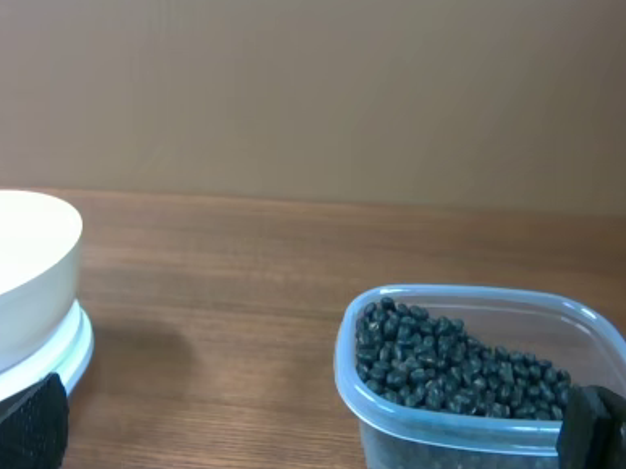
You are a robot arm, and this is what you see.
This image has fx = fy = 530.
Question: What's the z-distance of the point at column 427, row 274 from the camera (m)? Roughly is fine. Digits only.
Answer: 0.49

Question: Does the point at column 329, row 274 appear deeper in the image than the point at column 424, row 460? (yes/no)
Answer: Yes.

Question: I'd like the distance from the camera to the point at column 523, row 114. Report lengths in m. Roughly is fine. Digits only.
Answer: 0.57

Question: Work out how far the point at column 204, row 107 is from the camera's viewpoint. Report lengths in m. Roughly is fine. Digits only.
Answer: 0.60

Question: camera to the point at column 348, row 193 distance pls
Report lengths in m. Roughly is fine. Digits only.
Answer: 0.63

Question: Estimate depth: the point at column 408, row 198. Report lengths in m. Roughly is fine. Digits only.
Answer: 0.63

